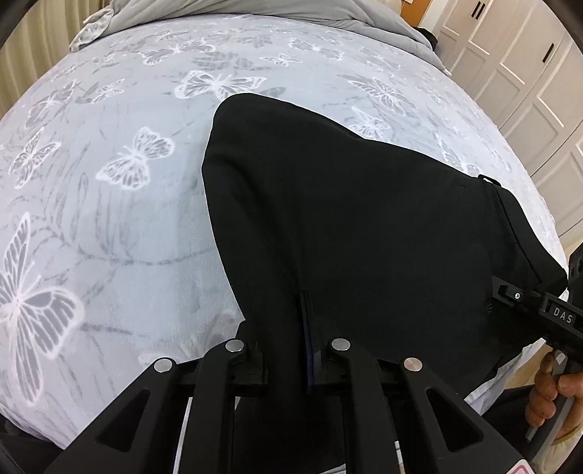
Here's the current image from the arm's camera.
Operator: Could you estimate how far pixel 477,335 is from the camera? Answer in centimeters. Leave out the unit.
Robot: 13
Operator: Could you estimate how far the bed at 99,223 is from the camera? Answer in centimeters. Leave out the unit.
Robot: 13
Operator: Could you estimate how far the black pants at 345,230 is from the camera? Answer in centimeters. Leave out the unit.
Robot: 14
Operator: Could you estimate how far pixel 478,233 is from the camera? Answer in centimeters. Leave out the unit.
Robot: 17
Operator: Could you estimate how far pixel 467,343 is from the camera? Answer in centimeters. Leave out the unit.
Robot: 13
